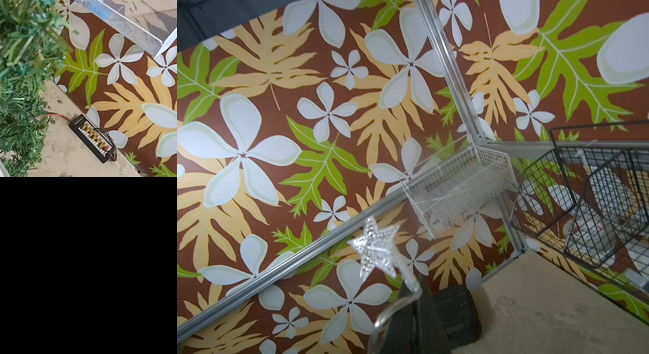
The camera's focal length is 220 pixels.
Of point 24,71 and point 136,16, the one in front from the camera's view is point 24,71.
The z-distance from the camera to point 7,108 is 21cm.
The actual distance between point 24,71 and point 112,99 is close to 64cm.
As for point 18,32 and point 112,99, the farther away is point 112,99.
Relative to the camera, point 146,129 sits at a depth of 74cm.
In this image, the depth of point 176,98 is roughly 68cm.
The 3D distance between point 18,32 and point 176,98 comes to 62cm.
